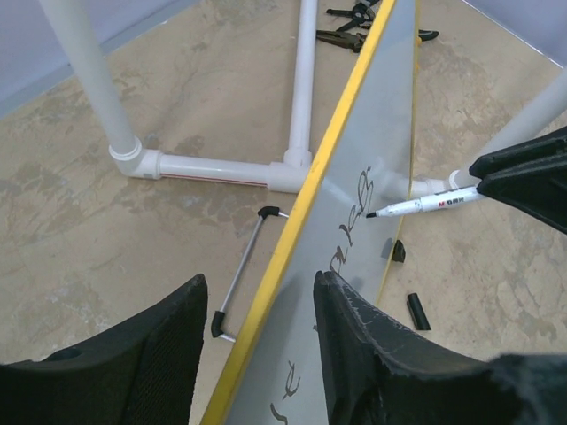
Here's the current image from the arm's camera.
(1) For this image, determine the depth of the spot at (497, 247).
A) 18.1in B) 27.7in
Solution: A)
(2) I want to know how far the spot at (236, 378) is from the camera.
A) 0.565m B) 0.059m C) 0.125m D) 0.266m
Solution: C)
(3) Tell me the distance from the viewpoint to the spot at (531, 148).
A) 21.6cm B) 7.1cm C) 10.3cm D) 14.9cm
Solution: A)
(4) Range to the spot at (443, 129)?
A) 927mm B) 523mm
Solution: B)
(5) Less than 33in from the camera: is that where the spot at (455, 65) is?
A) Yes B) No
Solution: A)
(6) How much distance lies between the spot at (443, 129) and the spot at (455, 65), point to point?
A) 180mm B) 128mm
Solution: B)
